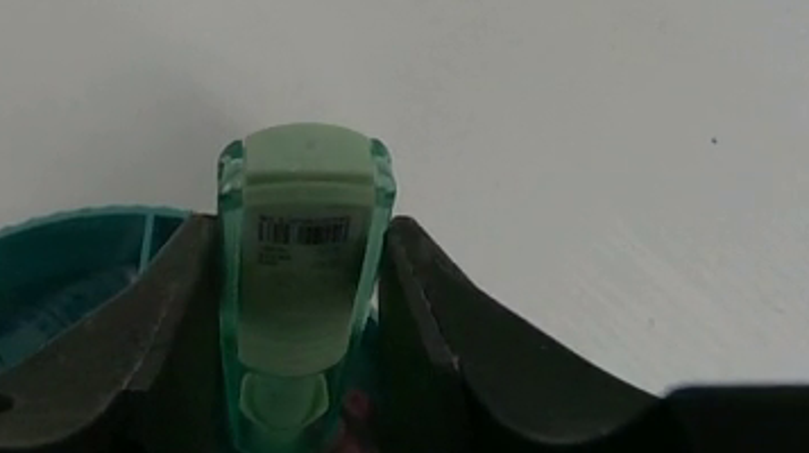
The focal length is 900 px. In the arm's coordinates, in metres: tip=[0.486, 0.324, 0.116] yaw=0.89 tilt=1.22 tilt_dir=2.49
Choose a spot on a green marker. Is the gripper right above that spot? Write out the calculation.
Green marker: at (302, 171)
Going straight down, the gripper lands at: (301, 240)
Gap right in the picture ≈ 0.002 m
Gap up in the picture ≈ 0.005 m
Picture right, in the arm's axes = (cos(yaw), sin(yaw)) = (cos(0.89), sin(0.89)) = (0.629, 0.777)
Picture up, in the arm's axes = (-sin(yaw), cos(yaw)) = (-0.777, 0.629)
Move = gap right × picture right + gap up × picture up = 0.002 × (0.629, 0.777) + 0.005 × (-0.777, 0.629) = (-0.003, 0.005) m
Target = tip + move = (0.486, 0.324) + (-0.003, 0.005) = (0.483, 0.329) m
Distance to move = √((-0.003)² + 0.005²) = 0.006 m
Lined up (within 0.02 m)? 0.006 < 0.02, so yes
